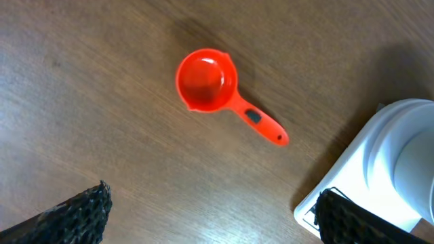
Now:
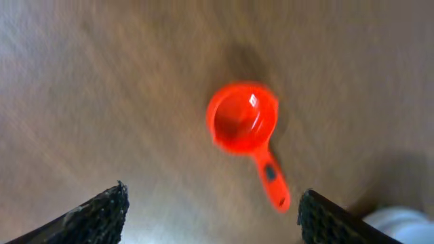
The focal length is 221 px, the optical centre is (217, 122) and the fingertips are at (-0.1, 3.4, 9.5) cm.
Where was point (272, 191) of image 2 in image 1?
[265, 130]
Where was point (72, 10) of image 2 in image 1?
[41, 55]
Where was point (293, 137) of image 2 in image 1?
[265, 77]
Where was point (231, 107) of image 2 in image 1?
[196, 76]
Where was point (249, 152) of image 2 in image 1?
[225, 105]
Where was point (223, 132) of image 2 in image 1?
[198, 100]
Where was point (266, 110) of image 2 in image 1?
[225, 64]
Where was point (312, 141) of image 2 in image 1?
[285, 73]
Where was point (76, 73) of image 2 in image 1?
[67, 100]
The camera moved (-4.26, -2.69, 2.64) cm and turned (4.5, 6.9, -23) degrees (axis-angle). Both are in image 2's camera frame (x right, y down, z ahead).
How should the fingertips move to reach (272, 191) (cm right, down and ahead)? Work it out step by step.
Same point in image 1: (265, 130)
Lens distortion: small
With the camera's turn undone = (265, 130) rotated by (-4.5, -6.9, 23) degrees = (228, 160)
Disparity in x = 228 - 272 = -44 px
Pixels from centre = 228 - 217 = 11 px
Depth = (focal length * move right - pixels from centre * move ahead) / disparity = (221 * (-4.26) - 11 * 2.64) / (-44) = (-941.46 - 29.04) / (-44) = -970.5 / (-44) = 22.1 cm
Right of the camera = (x - centre x) * depth / focal length = (272 - 217) * 22.1 / 221 = 5.5 cm
Down from the camera = (y - centre y) * depth / focal length = (191 - 122) * 22.1 / 221 = 6.9 cm
Offset = (right, down, depth) - fingertips = (5.5, 6.9, 22.1) - (-0.1, 3.4, 9.5) = (5.6, 3.5, 12.6) cm
Would closing now pinch that exact spot? no
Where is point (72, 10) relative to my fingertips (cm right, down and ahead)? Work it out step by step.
Same point in image 1: (41, 55)
Lens distortion: small
With the camera's turn undone = (41, 55) rotated by (-4.5, -6.9, 23) degrees = (42, -5)
Disparity in x = 42 - 72 = -30 px
Pixels from centre = 42 - 217 = -175 px
Depth = (focal length * move right - pixels from centre * move ahead) / disparity = (221 * (-4.26) - (-175) * 2.64) / (-30) = (-941.46 - (-462)) / (-30) = -479.46 / (-30) = 16.0 cm
Right of the camera ≈ -10.7 cm
Down from the camera ≈ -8.2 cm
Offset = (right, down, depth) - fingertips = (-10.7, -8.2, 16.0) - (-0.1, 3.4, 9.5) = (-10.6, -11.6, 6.5) cm
Would closing now pinch that exact spot? no
